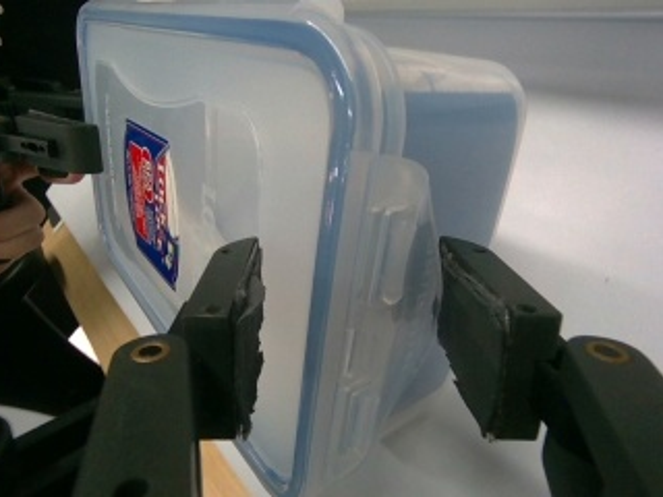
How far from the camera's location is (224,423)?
72 millimetres

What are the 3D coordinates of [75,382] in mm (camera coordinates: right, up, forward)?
(-277, -145, 472)

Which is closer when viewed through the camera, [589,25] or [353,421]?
[353,421]

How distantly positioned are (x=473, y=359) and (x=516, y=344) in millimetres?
13

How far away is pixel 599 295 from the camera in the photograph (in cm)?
15.1

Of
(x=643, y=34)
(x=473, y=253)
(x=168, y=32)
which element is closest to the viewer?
(x=473, y=253)

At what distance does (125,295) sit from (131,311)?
0.018 m

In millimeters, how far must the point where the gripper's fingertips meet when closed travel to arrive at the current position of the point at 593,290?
93

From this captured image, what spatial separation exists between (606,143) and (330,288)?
14.4cm

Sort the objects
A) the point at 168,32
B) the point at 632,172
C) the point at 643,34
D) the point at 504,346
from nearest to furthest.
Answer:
the point at 504,346, the point at 168,32, the point at 632,172, the point at 643,34

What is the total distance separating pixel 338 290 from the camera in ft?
0.275

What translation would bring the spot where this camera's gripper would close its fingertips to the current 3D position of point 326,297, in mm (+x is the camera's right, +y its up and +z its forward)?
(-4, -3, -28)

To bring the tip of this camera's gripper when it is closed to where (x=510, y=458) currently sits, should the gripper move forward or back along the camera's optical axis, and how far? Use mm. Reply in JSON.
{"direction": "forward", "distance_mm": 31}

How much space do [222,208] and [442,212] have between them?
0.204ft

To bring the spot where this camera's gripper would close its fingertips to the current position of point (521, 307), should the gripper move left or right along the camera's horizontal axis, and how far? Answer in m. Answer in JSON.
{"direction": "right", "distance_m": 0.027}

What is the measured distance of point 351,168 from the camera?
3.03 inches

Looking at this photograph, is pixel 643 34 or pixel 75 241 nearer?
pixel 643 34

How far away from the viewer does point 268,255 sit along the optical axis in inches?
3.93

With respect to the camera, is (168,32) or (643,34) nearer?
(168,32)

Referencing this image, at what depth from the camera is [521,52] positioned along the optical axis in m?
0.213

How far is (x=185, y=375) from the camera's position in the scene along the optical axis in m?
0.058

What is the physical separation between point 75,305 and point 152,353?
1.175 feet

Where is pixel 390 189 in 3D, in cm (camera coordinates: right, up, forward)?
(1.1, 1.1, 8.3)

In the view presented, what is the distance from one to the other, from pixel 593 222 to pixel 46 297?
454mm

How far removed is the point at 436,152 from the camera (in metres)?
0.095

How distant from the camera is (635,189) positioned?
0.160 meters

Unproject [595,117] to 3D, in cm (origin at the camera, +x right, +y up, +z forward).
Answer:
(10.2, 5.1, 17.9)
